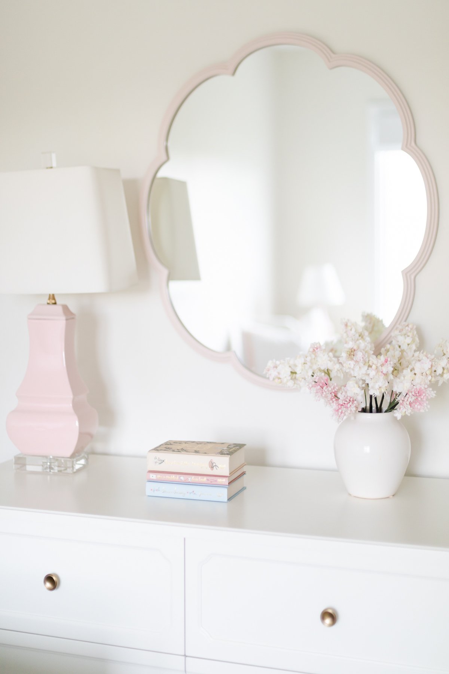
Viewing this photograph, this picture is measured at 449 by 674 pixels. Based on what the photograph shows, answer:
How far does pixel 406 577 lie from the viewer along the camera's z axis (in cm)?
120

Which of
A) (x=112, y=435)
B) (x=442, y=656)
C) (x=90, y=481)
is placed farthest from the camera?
(x=112, y=435)

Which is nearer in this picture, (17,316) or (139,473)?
(139,473)

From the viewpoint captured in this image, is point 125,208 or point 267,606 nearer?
point 267,606

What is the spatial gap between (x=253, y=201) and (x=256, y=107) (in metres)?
0.24

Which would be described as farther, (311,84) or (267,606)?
(311,84)

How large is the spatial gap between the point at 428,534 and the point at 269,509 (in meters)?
0.33

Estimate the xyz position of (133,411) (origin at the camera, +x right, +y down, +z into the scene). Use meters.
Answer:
(-0.27, 0.22, 1.86)

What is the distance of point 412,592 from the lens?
3.93 feet

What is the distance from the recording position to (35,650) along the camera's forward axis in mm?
1451

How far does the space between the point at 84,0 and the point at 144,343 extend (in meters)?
1.00

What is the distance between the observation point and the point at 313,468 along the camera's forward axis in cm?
171

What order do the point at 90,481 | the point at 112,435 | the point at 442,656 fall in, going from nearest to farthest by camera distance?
the point at 442,656 → the point at 90,481 → the point at 112,435

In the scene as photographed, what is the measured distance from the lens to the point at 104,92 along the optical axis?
1.82 meters

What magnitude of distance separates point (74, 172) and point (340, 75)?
711 millimetres

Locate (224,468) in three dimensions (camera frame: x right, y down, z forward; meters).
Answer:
(0.00, 0.29, 1.42)

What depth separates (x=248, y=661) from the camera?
1.29 metres

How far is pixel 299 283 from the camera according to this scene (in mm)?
1659

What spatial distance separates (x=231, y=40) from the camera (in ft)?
5.54

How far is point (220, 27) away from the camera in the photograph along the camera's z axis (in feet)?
5.57

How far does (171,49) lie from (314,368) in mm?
991

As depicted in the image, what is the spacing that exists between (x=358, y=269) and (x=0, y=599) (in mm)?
1169

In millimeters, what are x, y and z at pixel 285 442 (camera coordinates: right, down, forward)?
(166, 286, 1729)
